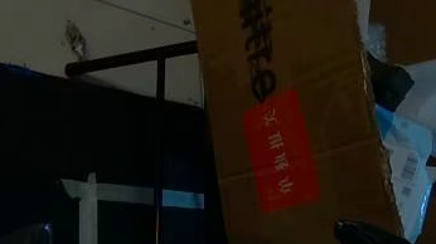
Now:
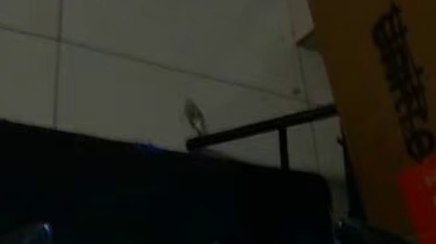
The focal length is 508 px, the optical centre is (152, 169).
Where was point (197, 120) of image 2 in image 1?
[78, 44]
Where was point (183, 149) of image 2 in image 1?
[61, 73]
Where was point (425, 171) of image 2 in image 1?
[265, 111]
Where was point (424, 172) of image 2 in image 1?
[263, 112]
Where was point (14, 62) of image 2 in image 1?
out of view
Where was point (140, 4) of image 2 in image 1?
out of view
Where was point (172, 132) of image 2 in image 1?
[50, 56]
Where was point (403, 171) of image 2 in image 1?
[247, 110]
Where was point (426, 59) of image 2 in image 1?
out of view
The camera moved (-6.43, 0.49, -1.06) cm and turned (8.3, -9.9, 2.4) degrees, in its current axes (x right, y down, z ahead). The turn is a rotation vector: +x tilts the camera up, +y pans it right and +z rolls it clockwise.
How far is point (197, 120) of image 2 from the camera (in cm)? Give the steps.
Same point in image 1: (78, 44)
Lens distortion: small
Corrected for the turn = (78, 44) rotated by (-8.3, 9.9, -2.4) degrees = (164, 122)
Disparity in x = 164 - 197 = -33 px
Pixels from centre = 164 - 152 = 12 px
Depth = (focal length · move right - pixels from centre · move ahead) / disparity = (508 · (-6.43) - 12 · (-1.06)) / (-33) = (-3266.44 - (-12.72)) / (-33) = -3253.72 / (-33) = 98.6 cm
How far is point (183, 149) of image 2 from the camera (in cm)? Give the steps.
Same point in image 1: (61, 73)
Lens distortion: small
Corrected for the turn = (61, 73) rotated by (-8.3, 9.9, -2.4) degrees = (148, 151)
Disparity in x = 148 - 183 = -35 px
Pixels from centre = 148 - 152 = -4 px
Depth = (focal length · move right - pixels from centre · move ahead) / disparity = (508 · (-6.43) - (-4) · (-1.06)) / (-35) = (-3266.44 - 4.24) / (-35) = -3270.68 / (-35) = 93.4 cm
